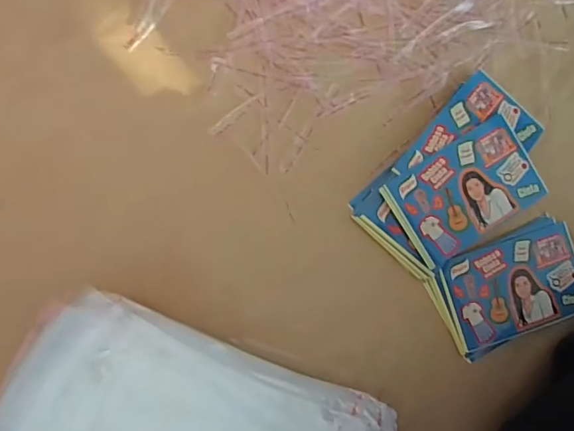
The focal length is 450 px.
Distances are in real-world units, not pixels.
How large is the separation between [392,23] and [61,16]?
20.5 centimetres

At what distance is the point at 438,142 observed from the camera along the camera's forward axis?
0.275 meters

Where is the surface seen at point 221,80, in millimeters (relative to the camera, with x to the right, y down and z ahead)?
(-38, -83, 295)

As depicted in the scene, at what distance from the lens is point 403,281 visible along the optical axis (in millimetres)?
288

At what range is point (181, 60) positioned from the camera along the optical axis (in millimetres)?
298

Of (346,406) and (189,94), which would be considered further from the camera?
(189,94)

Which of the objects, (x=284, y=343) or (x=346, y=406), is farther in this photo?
(x=284, y=343)

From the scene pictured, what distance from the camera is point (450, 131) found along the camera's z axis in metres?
0.276

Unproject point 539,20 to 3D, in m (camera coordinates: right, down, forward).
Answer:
(0.172, -0.132, 0.291)

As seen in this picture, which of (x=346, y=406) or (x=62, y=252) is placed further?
(x=62, y=252)

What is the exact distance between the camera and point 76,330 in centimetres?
25.8

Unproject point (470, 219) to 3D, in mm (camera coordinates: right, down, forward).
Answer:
(115, 3, 269)

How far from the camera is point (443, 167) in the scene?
10.73 inches

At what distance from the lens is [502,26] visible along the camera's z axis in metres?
0.291

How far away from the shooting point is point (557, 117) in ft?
0.931

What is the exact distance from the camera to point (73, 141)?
0.993ft

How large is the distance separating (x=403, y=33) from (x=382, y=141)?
7.1 centimetres

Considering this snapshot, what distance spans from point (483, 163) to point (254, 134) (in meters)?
0.145

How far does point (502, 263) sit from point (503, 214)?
0.033 m

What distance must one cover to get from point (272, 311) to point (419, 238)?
102 mm

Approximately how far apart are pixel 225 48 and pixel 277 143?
6.5cm
